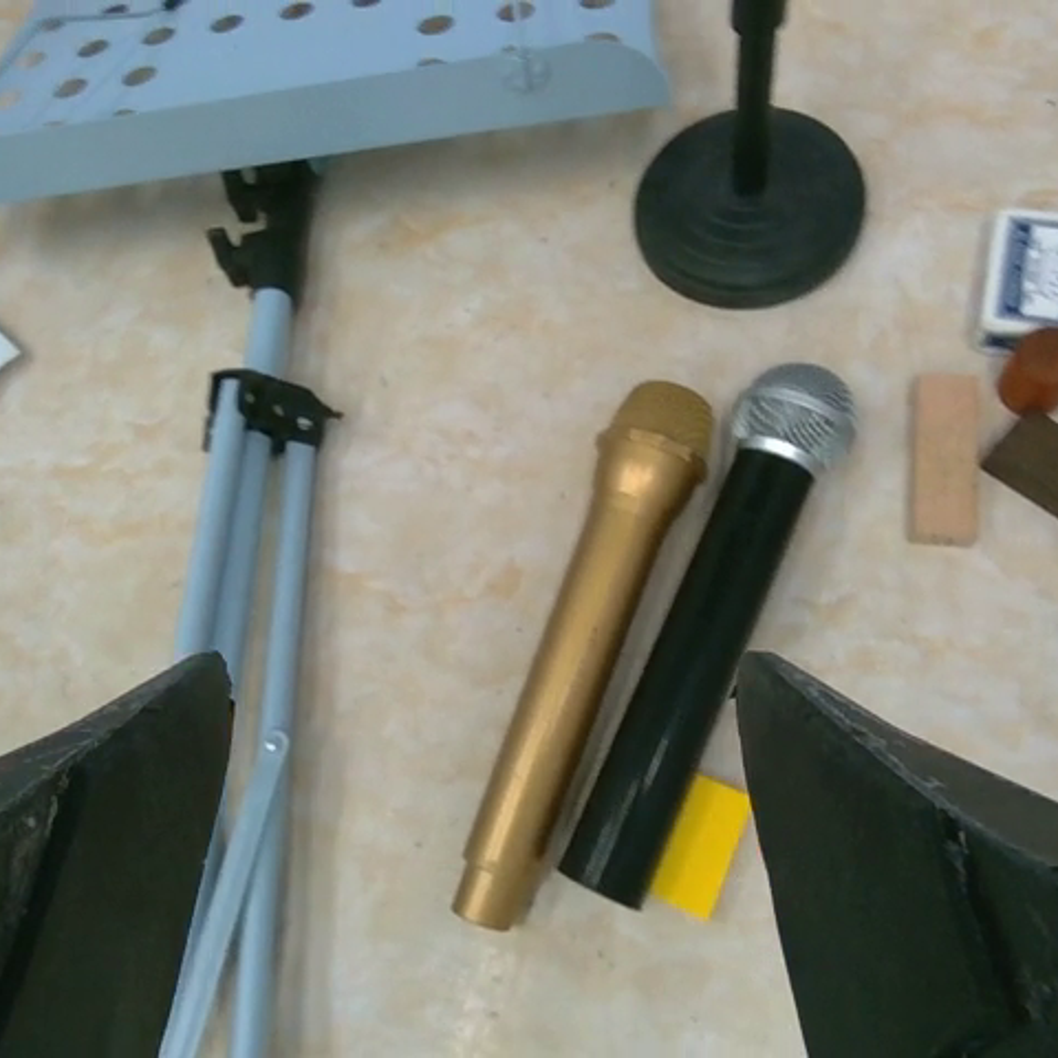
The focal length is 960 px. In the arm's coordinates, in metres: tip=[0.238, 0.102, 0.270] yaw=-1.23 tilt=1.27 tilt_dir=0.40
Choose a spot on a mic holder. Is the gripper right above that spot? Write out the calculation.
Mic holder: pixel (752, 186)
Spot straight below the gripper: (610, 823)
Offset right in the image ~ 0.080 m
Offset up in the image ~ 0.288 m
Image right, in the arm's axes = (cos(yaw), sin(yaw)) = (cos(-1.23), sin(-1.23)) = (0.334, -0.942)
Image up, in the arm's axes = (-sin(yaw), cos(yaw)) = (0.942, 0.334)
Move = offset right * image right + offset up * image up = 0.080 * (0.334, -0.942) + 0.288 * (0.942, 0.334) = (0.298, 0.021) m
Target = tip + move = (0.238, 0.102) + (0.298, 0.021) = (0.536, 0.123) m
Distance to move = sqrt(0.298**2 + 0.021**2) = 0.299 m
Lined up (within 0.02 m)? 0.299 >= 0.02, so no
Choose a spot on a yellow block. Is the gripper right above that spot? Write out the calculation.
Yellow block: pixel (713, 816)
Spot straight below the gripper: (610, 823)
Offset right in the image ~ 0.039 m
Offset up in the image ~ 0.004 m
Image right, in the arm's axes = (cos(yaw), sin(yaw)) = (cos(-1.23), sin(-1.23)) = (0.334, -0.942)
Image up, in the arm's axes = (-sin(yaw), cos(yaw)) = (0.942, 0.334)
Move = offset right * image right + offset up * image up = 0.039 * (0.334, -0.942) + 0.004 * (0.942, 0.334) = (0.017, -0.035) m
Target = tip + move = (0.238, 0.102) + (0.017, -0.035) = (0.255, 0.067) m
Distance to move = sqrt(0.017**2 + (-0.035)**2) = 0.039 m
Lined up (within 0.02 m)? 0.039 >= 0.02, so no
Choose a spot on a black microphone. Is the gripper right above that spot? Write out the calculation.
Black microphone: pixel (792, 419)
Spot straight below the gripper: (610, 823)
Offset right in the image ~ 0.082 m
Offset up in the image ~ 0.152 m
Image right, in the arm's axes = (cos(yaw), sin(yaw)) = (cos(-1.23), sin(-1.23)) = (0.334, -0.942)
Image up, in the arm's axes = (-sin(yaw), cos(yaw)) = (0.942, 0.334)
Move = offset right * image right + offset up * image up = 0.082 * (0.334, -0.942) + 0.152 * (0.942, 0.334) = (0.171, -0.026) m
Target = tip + move = (0.238, 0.102) + (0.171, -0.026) = (0.409, 0.076) m
Distance to move = sqrt(0.171**2 + (-0.026)**2) = 0.173 m
Lined up (within 0.02 m)? 0.173 >= 0.02, so no
